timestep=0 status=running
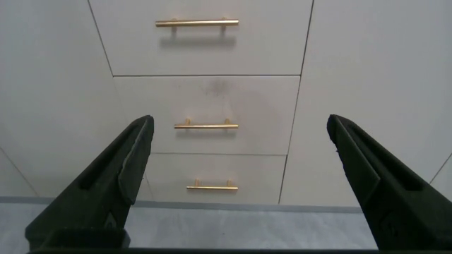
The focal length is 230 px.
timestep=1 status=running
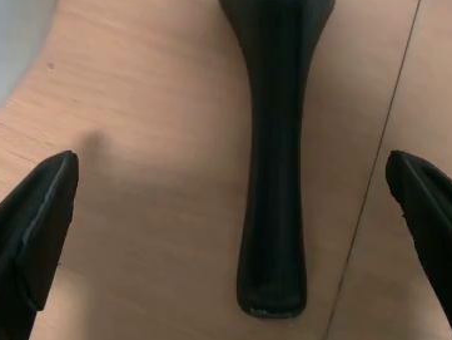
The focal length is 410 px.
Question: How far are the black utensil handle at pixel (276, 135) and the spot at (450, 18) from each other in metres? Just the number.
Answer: 0.091

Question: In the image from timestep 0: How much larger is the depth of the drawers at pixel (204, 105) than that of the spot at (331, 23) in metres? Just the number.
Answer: 0.121

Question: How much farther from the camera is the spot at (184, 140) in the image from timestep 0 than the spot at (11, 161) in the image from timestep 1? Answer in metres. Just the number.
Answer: 0.459

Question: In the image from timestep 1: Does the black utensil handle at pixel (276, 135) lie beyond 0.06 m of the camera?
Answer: yes

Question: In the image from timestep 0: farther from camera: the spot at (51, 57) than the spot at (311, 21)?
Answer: yes

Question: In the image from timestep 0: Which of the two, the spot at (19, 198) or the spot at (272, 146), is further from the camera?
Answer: spot at (19, 198)

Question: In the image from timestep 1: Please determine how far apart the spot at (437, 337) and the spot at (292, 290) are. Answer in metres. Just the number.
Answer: 0.046

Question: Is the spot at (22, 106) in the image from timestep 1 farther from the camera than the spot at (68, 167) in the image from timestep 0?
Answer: no

